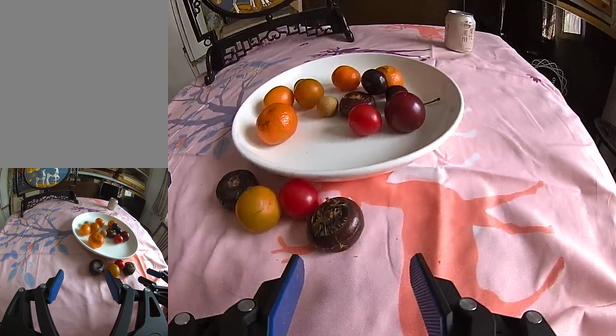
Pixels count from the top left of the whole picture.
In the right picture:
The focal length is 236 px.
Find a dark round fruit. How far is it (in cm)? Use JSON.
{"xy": [335, 224], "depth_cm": 15.1}
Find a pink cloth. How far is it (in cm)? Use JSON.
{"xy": [534, 179], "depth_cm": 17.5}
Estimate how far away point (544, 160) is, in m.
0.18
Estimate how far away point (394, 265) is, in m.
0.15
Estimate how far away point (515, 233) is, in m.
0.15
